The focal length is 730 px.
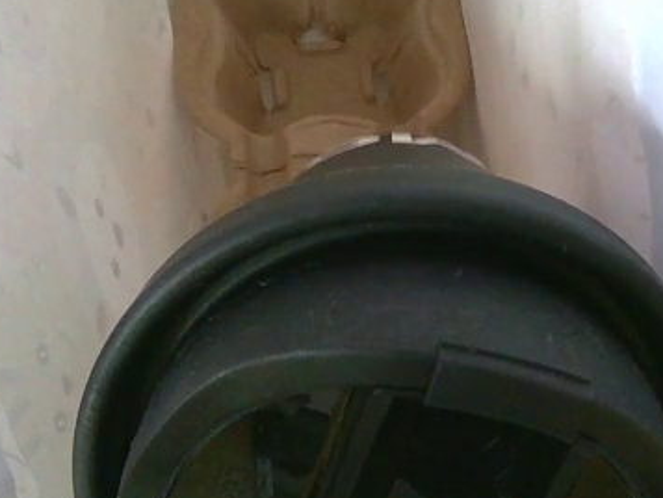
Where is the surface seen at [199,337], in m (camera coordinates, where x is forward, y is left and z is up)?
(0.087, 0.015, -0.010)

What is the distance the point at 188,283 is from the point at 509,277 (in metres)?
0.04

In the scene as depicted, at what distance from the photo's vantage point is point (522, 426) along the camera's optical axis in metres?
0.07

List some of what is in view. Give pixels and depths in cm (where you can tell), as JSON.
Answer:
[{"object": "takeout coffee", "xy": [398, 463], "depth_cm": 7.8}, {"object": "tan moulded-pulp cup carrier", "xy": [314, 15]}]

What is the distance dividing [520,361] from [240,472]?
0.03m

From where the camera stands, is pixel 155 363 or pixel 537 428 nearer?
pixel 537 428

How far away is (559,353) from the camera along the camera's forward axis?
0.08 metres

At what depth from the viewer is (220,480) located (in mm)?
80

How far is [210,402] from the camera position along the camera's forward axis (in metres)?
0.08

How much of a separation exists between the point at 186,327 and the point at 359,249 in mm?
24

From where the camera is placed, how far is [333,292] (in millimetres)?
82

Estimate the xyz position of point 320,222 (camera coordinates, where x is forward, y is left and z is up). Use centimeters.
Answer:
(8.6, 0.1, 0.3)

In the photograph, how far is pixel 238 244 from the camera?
0.285ft

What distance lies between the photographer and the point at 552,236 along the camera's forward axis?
8.5 cm

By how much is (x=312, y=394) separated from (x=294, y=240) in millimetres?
20

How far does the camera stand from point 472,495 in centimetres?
7.8
